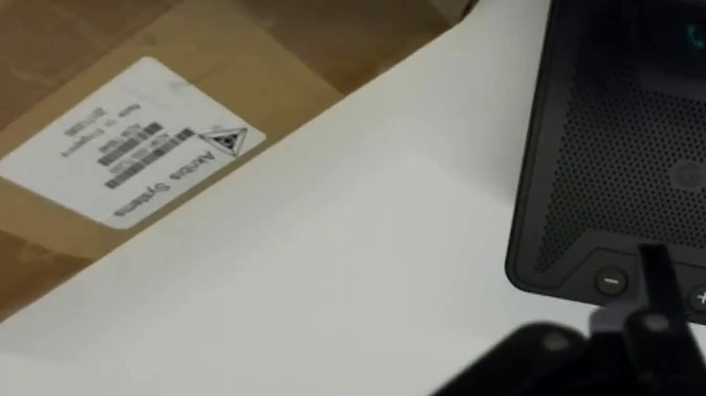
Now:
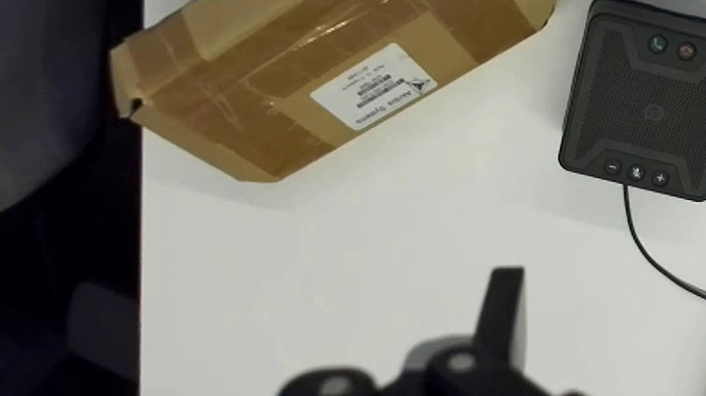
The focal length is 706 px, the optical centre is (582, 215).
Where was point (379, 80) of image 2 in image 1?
[138, 134]
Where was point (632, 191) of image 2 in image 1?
hidden
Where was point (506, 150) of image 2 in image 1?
[426, 240]
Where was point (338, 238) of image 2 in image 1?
[157, 393]
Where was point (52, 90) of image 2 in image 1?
out of view
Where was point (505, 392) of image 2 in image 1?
on the gripper
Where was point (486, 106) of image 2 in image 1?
[384, 167]
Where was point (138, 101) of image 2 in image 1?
out of view
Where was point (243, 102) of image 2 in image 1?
out of view
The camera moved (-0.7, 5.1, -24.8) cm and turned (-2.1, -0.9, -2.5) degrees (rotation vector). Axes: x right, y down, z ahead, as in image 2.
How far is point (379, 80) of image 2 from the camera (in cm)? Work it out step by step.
In image 1: (138, 134)
Lens distortion: small
Without the rotation = (138, 134) rotated by (2.1, 0.9, 2.5) degrees = (155, 90)
Disparity in x = 155 - 379 = -224 px
Pixels from centre = 155 - 582 = -427 px
Depth = (focal length * move right - pixels from centre * move ahead) / disparity = (706 * (-0.7) - (-427) * (-24.8)) / (-224) = (-494.2 - 10589.6) / (-224) = -11083.8 / (-224) = 49.5 cm
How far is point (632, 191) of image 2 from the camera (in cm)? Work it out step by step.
In image 1: hidden, so can't triangulate
Depth ≈ 60.7 cm
